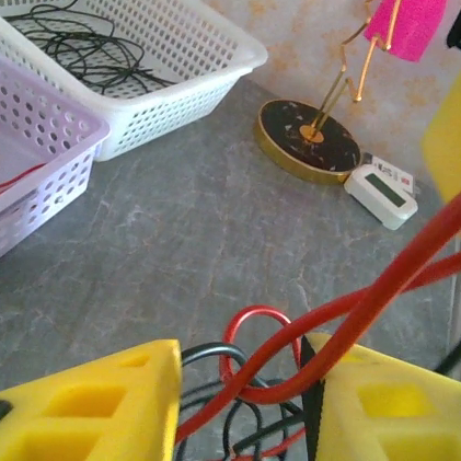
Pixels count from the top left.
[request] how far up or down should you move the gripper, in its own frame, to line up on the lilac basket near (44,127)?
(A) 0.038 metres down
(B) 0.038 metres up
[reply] A
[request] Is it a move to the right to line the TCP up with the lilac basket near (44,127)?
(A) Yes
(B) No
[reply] B
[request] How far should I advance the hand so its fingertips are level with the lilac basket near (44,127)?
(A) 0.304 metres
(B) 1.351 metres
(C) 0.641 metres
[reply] A
